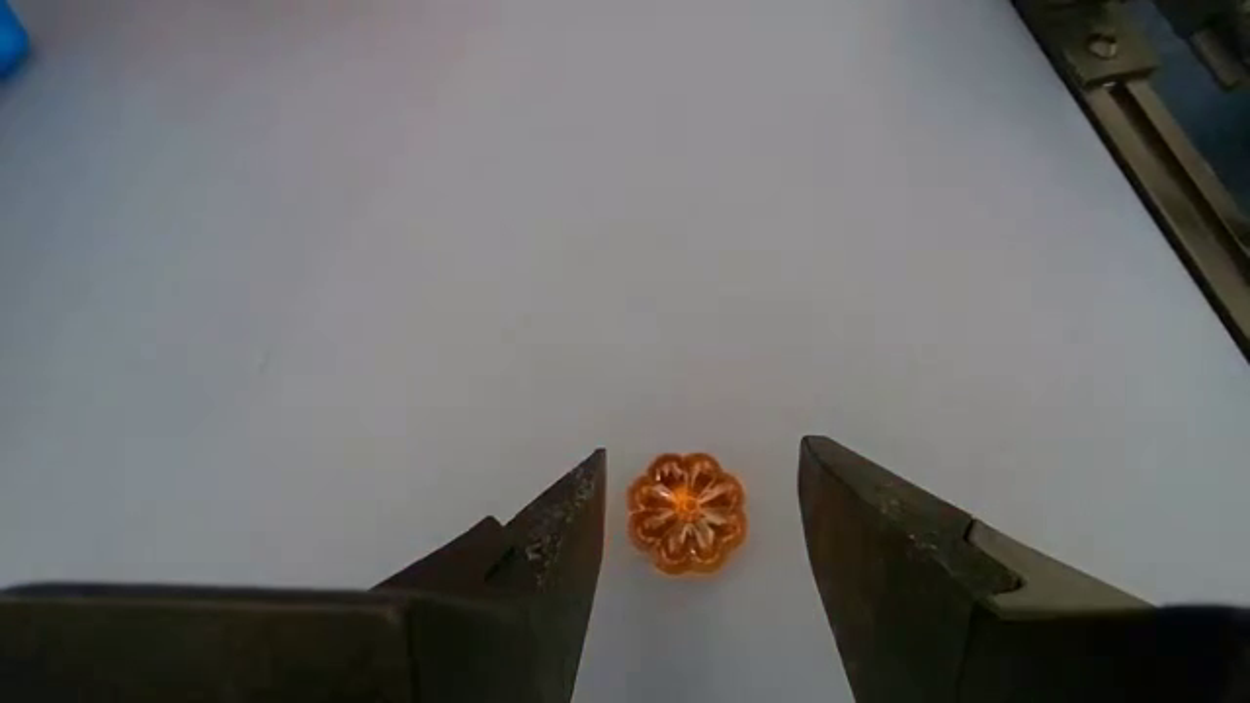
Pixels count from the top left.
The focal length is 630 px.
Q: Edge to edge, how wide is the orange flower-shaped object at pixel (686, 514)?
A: 21mm
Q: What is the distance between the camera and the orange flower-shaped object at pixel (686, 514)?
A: 119mm
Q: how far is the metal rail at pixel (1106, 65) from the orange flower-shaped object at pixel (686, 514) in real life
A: 168mm
